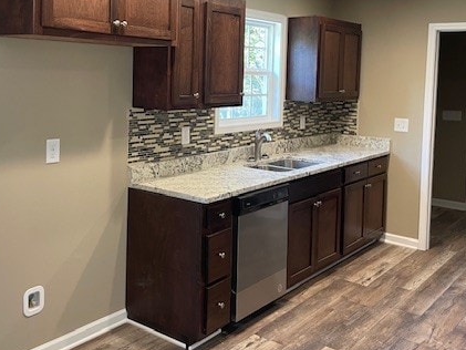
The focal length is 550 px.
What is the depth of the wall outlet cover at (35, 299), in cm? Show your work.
Endpoints: (33, 286), (33, 315)
Actual size ≈ 15.4 cm
Apparent size = 315 − 286 = 29 px
Depth = focal length × actual size ÷ apparent size = 550 × 15.4 ÷ 29 = 292.1 cm
